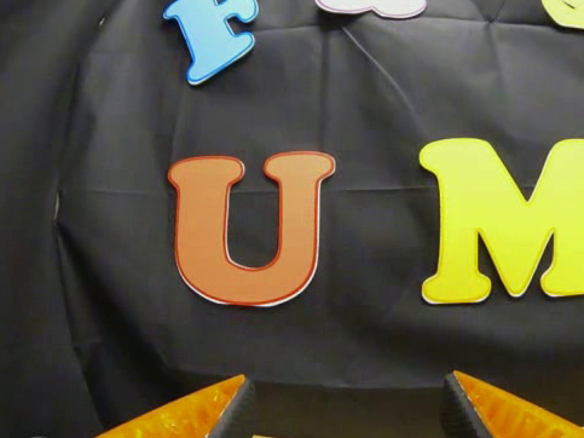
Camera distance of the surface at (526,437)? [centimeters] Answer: The camera sees the surface at (526,437) at a depth of 7.3 centimeters.
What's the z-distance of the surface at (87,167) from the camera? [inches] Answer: The distance between the lens and the surface at (87,167) is 27.8 inches.
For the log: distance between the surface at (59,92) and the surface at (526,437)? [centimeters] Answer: The surface at (59,92) and the surface at (526,437) are 94.8 centimeters apart.
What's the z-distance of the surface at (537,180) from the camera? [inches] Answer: The depth of the surface at (537,180) is 19.9 inches.
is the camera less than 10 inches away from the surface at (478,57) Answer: No
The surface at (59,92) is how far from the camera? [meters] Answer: The surface at (59,92) appears at a camera distance of 0.710 meters.
